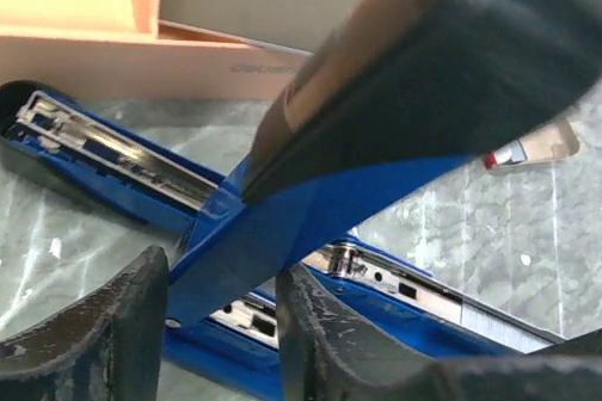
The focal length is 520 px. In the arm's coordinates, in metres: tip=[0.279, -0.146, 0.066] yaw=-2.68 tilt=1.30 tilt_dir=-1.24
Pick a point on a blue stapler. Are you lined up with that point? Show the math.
Blue stapler: at (484, 37)
Where the gripper would land if lowered straight down: (224, 262)
Offset right in the picture ≈ -0.016 m, ignoring height (the point only appears right of the landing spot because of the viewpoint)
Offset up in the picture ≈ -0.002 m
Picture right, in the arm's axes = (cos(yaw), sin(yaw)) = (cos(-2.68), sin(-2.68)) = (-0.895, -0.445)
Picture up, in the arm's axes = (-sin(yaw), cos(yaw)) = (0.445, -0.895)
Move = offset right * picture right + offset up * picture up = -0.016 * (-0.895, -0.445) + (-0.002) * (0.445, -0.895) = (0.013, 0.009) m
Target = tip + move = (0.279, -0.146) + (0.013, 0.009) = (0.292, -0.137) m
Distance to move = sqrt(0.013^2 + 0.009^2) = 0.016 m
Lined up (within 0.02 m)? 0.016 < 0.02, so yes
